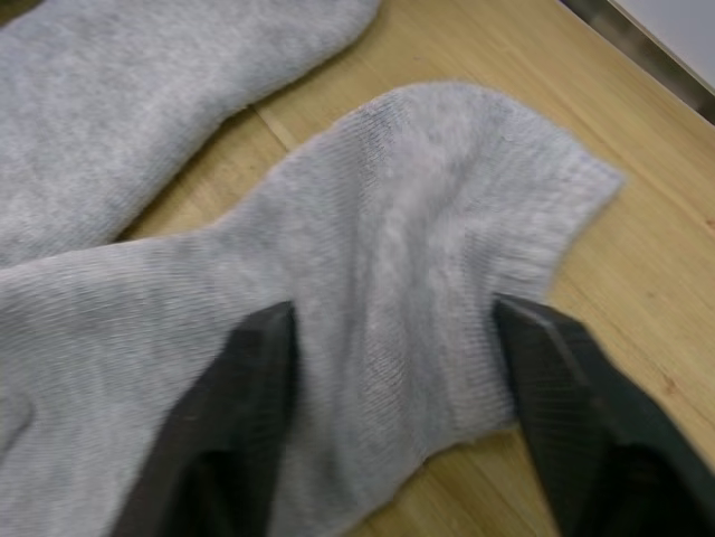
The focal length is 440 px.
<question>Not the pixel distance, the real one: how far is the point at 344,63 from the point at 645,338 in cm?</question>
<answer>12.1</answer>
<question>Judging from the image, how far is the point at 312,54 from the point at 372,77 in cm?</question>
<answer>2.1</answer>
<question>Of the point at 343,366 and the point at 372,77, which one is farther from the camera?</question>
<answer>point at 372,77</answer>
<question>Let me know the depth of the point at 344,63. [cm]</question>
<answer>14.1</answer>
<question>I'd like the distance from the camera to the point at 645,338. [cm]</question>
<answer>11.7</answer>
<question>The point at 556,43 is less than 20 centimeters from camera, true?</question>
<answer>Yes</answer>
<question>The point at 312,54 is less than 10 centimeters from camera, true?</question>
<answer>No</answer>
